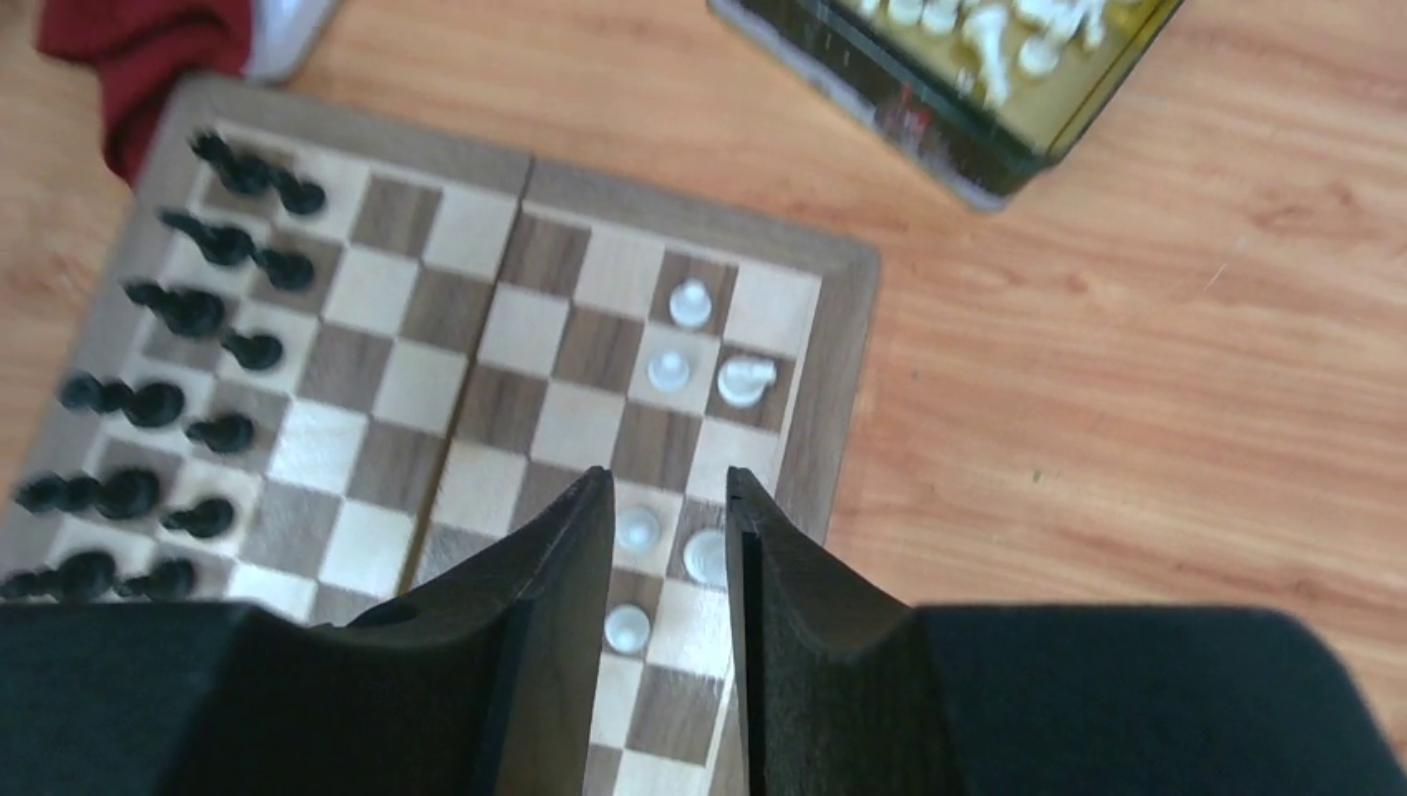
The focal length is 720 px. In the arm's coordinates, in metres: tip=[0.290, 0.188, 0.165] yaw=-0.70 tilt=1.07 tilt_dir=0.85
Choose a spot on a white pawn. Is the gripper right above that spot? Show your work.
White pawn: at (666, 368)
Where the gripper would land: (665, 512)
Error right in the image ≈ 0.000 m
Error up in the image ≈ 0.053 m
Image right, in the arm's axes = (cos(yaw), sin(yaw)) = (cos(-0.70), sin(-0.70)) = (0.765, -0.644)
Image up, in the arm's axes = (-sin(yaw), cos(yaw)) = (0.644, 0.765)
Move = error right × image right + error up × image up = 0.000 × (0.765, -0.644) + 0.053 × (0.644, 0.765) = (0.034, 0.041) m
New position = tip + move = (0.290, 0.188) + (0.034, 0.041) = (0.324, 0.229) m
Length of the move = √(0.034² + 0.041²) = 0.053 m
Lined up (within 0.02 m)? 0.053 ≥ 0.02, so no
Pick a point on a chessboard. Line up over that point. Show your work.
Chessboard: at (417, 319)
Where the gripper would land: (665, 512)
Error right in the image ≈ -0.095 m
Error up in the image ≈ 0.072 m
Image right, in the arm's axes = (cos(yaw), sin(yaw)) = (cos(-0.70), sin(-0.70)) = (0.765, -0.644)
Image up, in the arm's axes = (-sin(yaw), cos(yaw)) = (0.644, 0.765)
Move = error right × image right + error up × image up = -0.095 × (0.765, -0.644) + 0.072 × (0.644, 0.765) = (-0.026, 0.116) m
New position = tip + move = (0.290, 0.188) + (-0.026, 0.116) = (0.264, 0.304) m
Length of the move = √((-0.026)² + 0.116²) = 0.119 m
Lined up already (within 0.02 m)? 0.119 ≥ 0.02, so no
